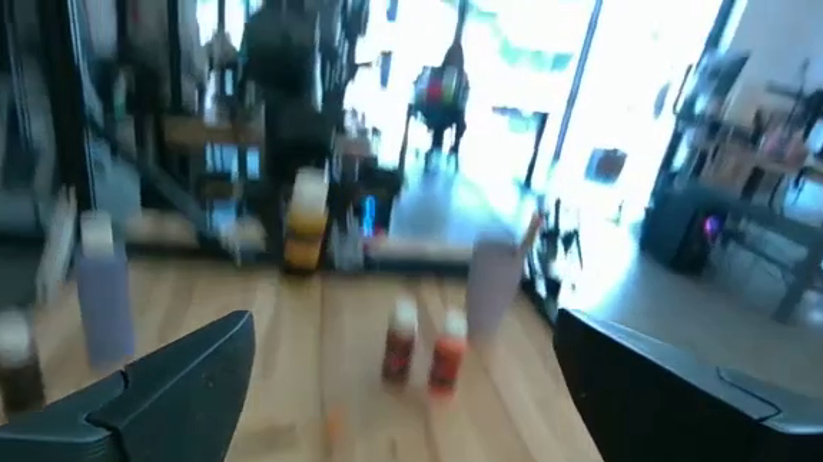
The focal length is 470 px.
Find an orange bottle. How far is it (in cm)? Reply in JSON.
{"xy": [450, 351], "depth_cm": 51.4}
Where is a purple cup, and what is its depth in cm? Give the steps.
Location: (497, 259)
Edges: (481, 341), (502, 238)
Span in the image = sqrt((502 - 481)^2 + (341 - 238)^2) = 105 px
Physical span ≈ 15.1 cm
Distance = focal length * physical span / span in the image = 470 * 15.1 / 105 = 67.6 cm
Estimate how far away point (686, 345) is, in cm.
233.9
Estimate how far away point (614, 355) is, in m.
0.089
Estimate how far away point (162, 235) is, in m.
0.813
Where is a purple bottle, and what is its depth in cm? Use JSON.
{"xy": [103, 279], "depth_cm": 47.1}
